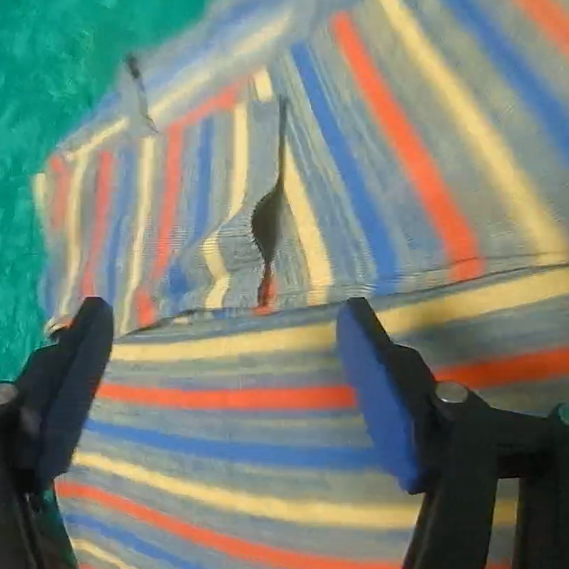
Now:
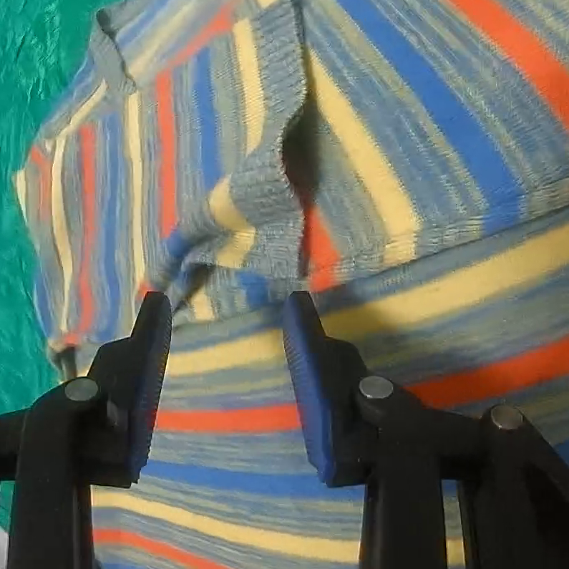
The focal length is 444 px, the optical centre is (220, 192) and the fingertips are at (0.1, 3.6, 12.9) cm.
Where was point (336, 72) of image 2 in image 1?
[300, 164]
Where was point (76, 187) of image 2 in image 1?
[90, 200]
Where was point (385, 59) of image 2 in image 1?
[334, 163]
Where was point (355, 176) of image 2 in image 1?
[298, 240]
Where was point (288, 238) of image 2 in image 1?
[252, 280]
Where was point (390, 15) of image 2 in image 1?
[344, 131]
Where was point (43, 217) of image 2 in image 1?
[57, 218]
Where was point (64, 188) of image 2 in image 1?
[80, 199]
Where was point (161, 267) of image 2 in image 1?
[153, 280]
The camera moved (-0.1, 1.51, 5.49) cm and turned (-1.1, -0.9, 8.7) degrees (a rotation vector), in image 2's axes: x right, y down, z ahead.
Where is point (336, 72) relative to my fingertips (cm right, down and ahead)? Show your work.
In image 1: (300, 164)
Lens distortion: small
Without the rotation = (300, 164) rotated by (1.1, 0.9, -8.7) degrees = (301, 143)
Disparity in y = 143 − 72 = 71 px
Pixels from centre = 143 − 192 = -49 px
Depth = (focal length × move down − pixels from centre × move ahead) ÷ disparity = (444 × 1.51 − (-49) × 5.49) ÷ 71 = (670.44 − (-269.01)) ÷ 71 = 939.45 ÷ 71 = 13.2 cm
Right of the camera ≈ 3.6 cm
Down from the camera ≈ -3.7 cm
From the fingertips = (right, down, depth) − fingertips = (3.6, -3.7, 13.2) − (0.1, 3.6, 12.9) = (3.5, -7.3, 0.3) cm
Between the fingers? no
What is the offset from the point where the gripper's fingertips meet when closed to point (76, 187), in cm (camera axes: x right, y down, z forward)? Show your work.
In image 1: (90, 200)
Lens distortion: too large to triangulate
Depth by eye ≈ 23.5 cm
Right of the camera ≈ -7.9 cm
Down from the camera ≈ -0.3 cm
From the fingertips = (right, down, depth) − fingertips = (-7.9, -0.3, 23.5) − (0.1, 3.6, 12.9) = (-8.0, -3.9, 10.6) cm
Between the fingers? no
